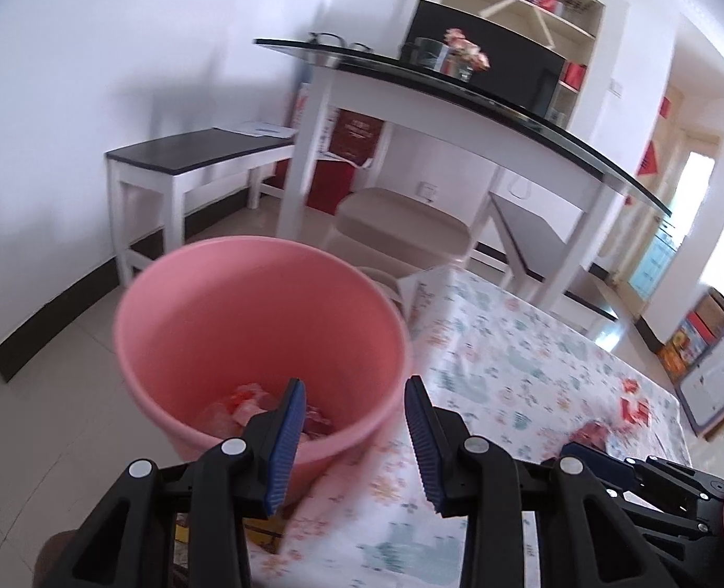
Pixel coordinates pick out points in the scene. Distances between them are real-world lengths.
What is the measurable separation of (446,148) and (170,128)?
135.0cm

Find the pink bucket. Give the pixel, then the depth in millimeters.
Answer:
(260, 317), 336 millimeters

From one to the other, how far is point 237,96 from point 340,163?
2.170 feet

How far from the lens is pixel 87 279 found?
70.3 centimetres

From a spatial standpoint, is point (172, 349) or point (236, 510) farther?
point (172, 349)

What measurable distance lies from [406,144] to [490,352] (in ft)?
5.160

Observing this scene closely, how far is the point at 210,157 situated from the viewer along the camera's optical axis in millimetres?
714

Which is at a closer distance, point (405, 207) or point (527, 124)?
point (527, 124)

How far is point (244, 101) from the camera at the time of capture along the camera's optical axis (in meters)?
1.136

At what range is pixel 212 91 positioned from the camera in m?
0.919

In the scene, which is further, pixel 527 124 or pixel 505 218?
pixel 505 218

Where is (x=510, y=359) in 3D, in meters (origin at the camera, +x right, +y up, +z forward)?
(0.167, -0.073, 0.332)

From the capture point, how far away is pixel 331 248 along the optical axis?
59.8cm

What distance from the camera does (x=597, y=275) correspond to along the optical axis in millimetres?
2684

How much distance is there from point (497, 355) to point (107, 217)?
102.4 centimetres

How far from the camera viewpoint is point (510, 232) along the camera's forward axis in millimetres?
903

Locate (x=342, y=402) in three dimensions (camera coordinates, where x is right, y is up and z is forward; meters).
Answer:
(-0.021, -0.115, 0.329)

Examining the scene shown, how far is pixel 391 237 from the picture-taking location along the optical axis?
0.552 metres
